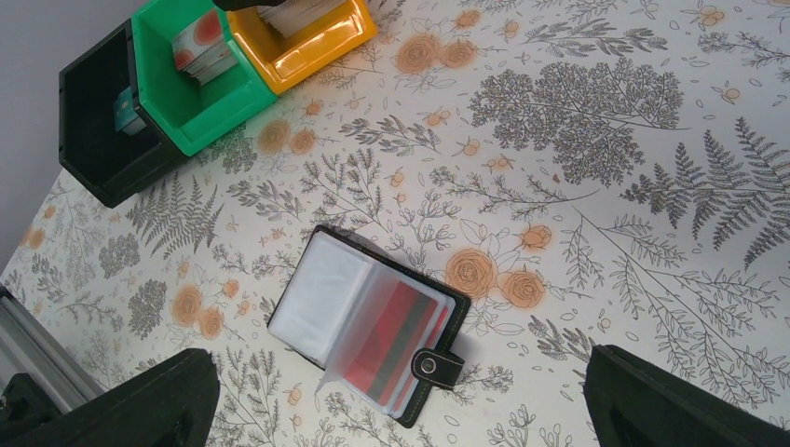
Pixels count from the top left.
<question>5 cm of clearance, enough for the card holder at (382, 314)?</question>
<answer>no</answer>
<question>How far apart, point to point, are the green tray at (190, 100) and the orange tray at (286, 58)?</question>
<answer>15.4 cm</answer>
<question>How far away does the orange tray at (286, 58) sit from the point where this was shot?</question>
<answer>38.6 cm</answer>
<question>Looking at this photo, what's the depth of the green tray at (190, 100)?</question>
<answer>46.3 cm</answer>
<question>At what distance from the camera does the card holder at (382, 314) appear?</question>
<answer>30.8 cm</answer>
